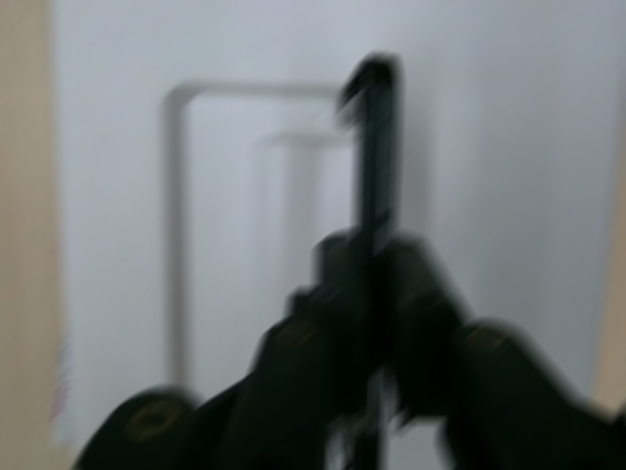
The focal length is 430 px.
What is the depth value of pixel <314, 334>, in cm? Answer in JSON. {"result_cm": 7.2}
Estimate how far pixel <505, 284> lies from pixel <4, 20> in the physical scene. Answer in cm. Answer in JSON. {"result_cm": 30.9}
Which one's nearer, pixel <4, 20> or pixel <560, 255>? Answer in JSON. {"result": "pixel <560, 255>"}
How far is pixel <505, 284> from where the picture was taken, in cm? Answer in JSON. {"result_cm": 16.0}
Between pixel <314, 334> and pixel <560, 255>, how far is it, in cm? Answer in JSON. {"result_cm": 12.8}
